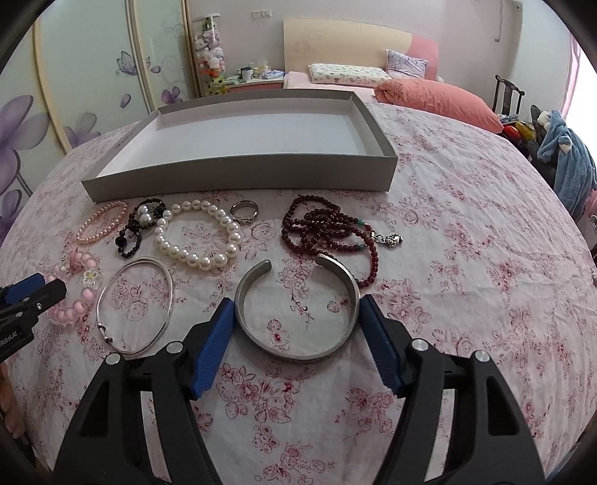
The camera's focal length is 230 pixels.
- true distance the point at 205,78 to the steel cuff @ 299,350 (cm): 231.1
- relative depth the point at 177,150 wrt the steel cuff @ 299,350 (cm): 13.4
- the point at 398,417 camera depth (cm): 8.2
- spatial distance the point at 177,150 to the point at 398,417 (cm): 32.8
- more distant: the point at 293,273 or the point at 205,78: point at 205,78
